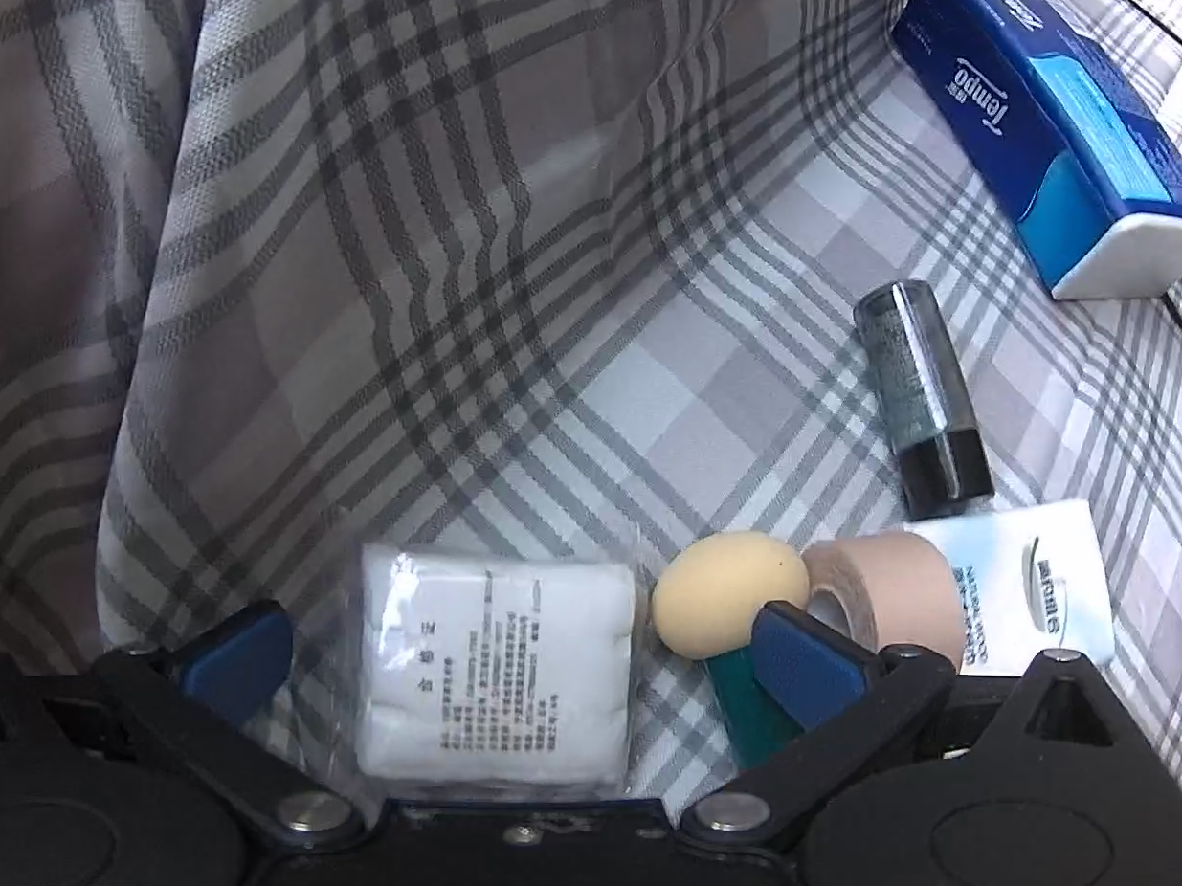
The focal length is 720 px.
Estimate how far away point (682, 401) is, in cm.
19.4
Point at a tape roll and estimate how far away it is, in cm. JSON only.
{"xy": [881, 602], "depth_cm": 13.3}
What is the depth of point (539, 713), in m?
0.14
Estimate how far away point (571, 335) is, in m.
0.19
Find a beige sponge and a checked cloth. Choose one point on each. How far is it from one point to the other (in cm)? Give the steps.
Beige sponge: at (728, 592), depth ≈ 14.9 cm
Checked cloth: at (604, 262), depth ≈ 19.3 cm
Gap in the image plane ≈ 8.5 cm
Depth gap = 19.3 − 14.9 = 4.4 cm
Distance = √(gap in the image plane² + depth gap²) = √(8.5² + 4.4²) = 9.6 cm
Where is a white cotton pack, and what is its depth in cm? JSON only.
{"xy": [493, 669], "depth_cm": 13.9}
